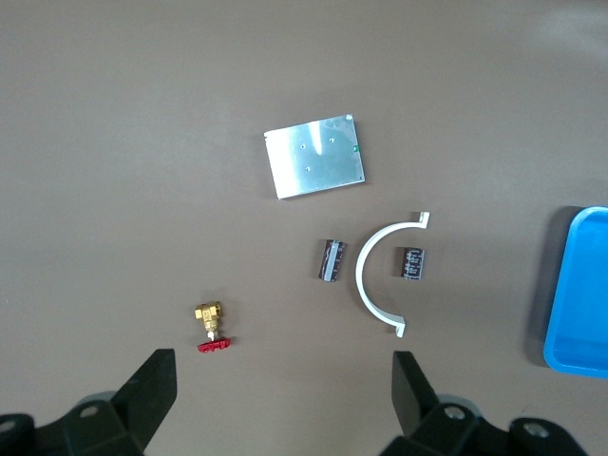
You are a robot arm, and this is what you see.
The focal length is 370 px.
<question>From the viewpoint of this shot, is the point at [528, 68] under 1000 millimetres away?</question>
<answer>yep</answer>
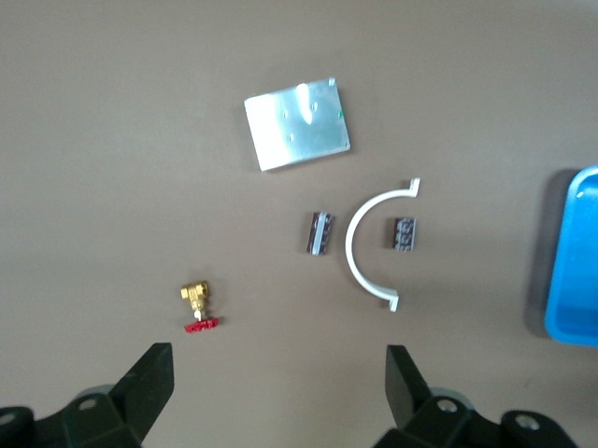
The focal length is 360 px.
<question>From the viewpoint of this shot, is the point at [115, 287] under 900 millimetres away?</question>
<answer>yep</answer>
